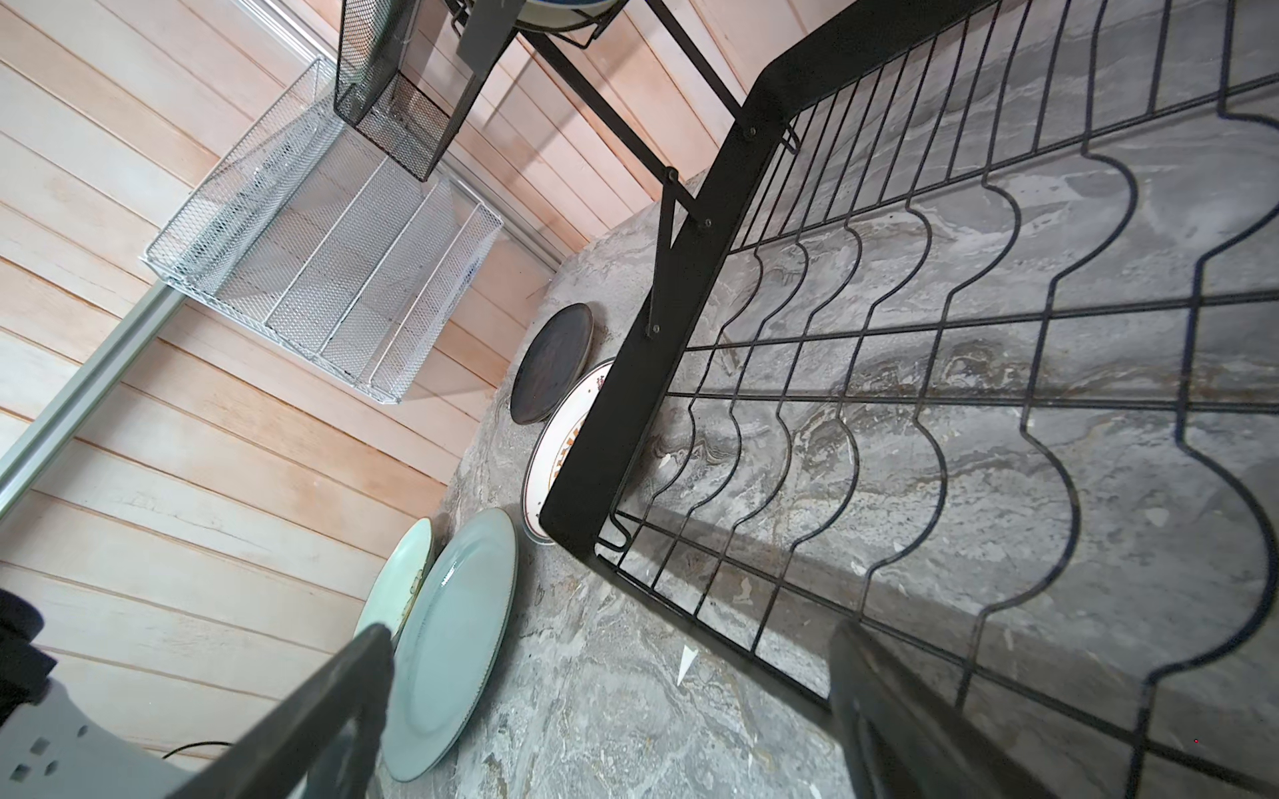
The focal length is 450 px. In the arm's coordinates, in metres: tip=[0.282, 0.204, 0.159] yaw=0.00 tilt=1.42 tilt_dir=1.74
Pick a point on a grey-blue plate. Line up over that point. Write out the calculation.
Grey-blue plate: at (450, 639)
Where the gripper would land: (902, 773)
Gap right in the picture ~ -0.378 m
Gap up in the picture ~ 0.161 m
Picture right, in the arm's axes = (cos(yaw), sin(yaw)) = (cos(0.00), sin(0.00)) = (1.000, 0.000)
Picture up, in the arm's axes = (-sin(yaw), cos(yaw)) = (0.000, 1.000)
Move = gap right * picture right + gap up * picture up = -0.378 * (1.000, 0.000) + 0.161 * (0.000, 1.000) = (-0.378, 0.161) m
New position = tip + move = (0.282, 0.204) + (-0.378, 0.161) = (-0.096, 0.365) m
Length of the move = sqrt((-0.378)**2 + 0.161**2) = 0.411 m
Lined up already (within 0.02 m)? 0.411 >= 0.02, so no
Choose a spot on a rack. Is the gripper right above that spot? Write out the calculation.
Rack: at (930, 428)
Where the gripper would land: (902, 773)
Gap right in the picture ~ 0.072 m
Gap up in the picture ~ 0.108 m
Picture right, in the arm's axes = (cos(yaw), sin(yaw)) = (cos(0.00), sin(0.00)) = (1.000, 0.000)
Picture up, in the arm's axes = (-sin(yaw), cos(yaw)) = (0.000, 1.000)
Move = gap right * picture right + gap up * picture up = 0.072 * (1.000, 0.000) + 0.108 * (0.000, 1.000) = (0.072, 0.108) m
New position = tip + move = (0.282, 0.204) + (0.072, 0.108) = (0.354, 0.312) m
Length of the move = sqrt(0.072**2 + 0.108**2) = 0.130 m
Lined up (within 0.02 m)? 0.130 >= 0.02, so no
